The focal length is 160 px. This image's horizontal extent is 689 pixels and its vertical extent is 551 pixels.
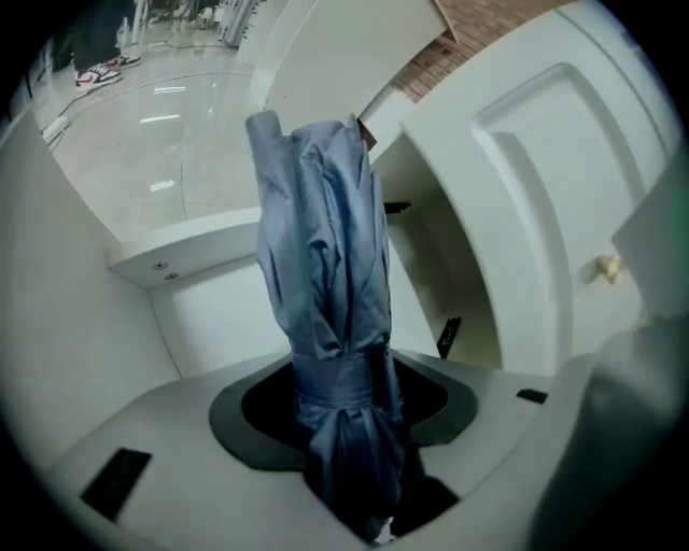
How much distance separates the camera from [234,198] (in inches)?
12.49

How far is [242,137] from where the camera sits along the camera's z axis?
0.36 m

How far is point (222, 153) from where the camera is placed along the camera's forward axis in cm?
31.6

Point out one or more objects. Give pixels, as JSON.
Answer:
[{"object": "folded blue fabric umbrella", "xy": [324, 270]}, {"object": "open white drawer", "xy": [206, 231]}]
